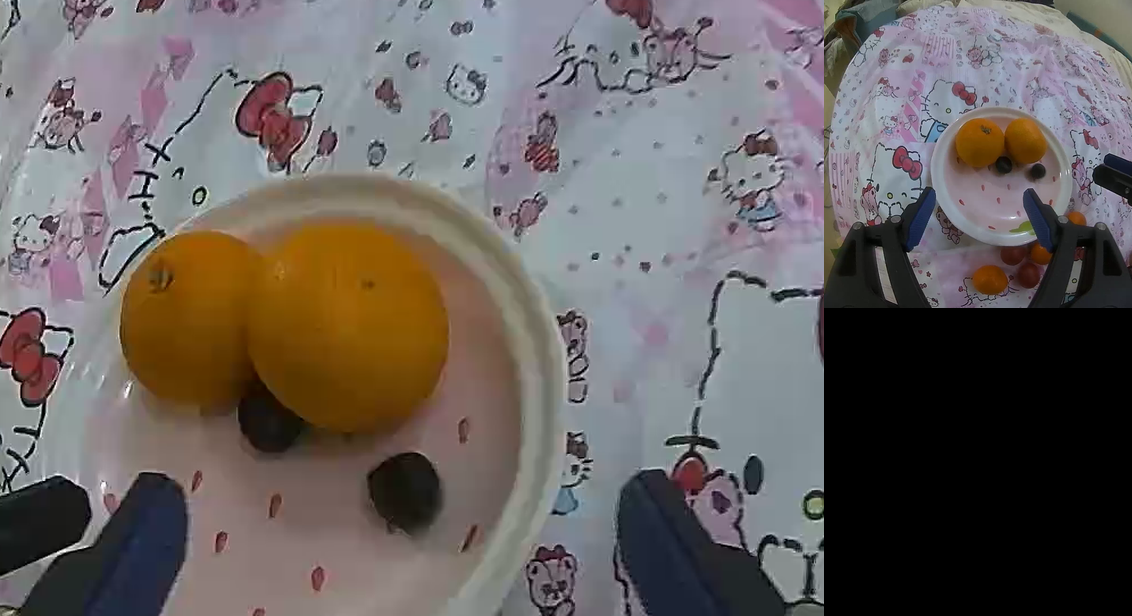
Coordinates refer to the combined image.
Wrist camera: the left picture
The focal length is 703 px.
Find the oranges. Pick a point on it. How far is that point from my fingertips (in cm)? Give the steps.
Where the fingertips would meet: pixel (407, 493), depth ~ 12.9 cm
Oranges: pixel (186, 318), depth ~ 22.1 cm
Forward = object depth - fingertip depth = 22.1 - 12.9 = 9.2 cm
Right of the fingertips ~ -7.1 cm
Down from the fingertips ~ -3.1 cm
Total distance = sqrt(forward**2 + right**2 + down**2) = sqrt(9.2**2 + (-7.1)**2 + (-3.1)**2) = 12.0 cm
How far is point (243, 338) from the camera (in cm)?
22.6
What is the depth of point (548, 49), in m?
0.268
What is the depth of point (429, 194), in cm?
23.8
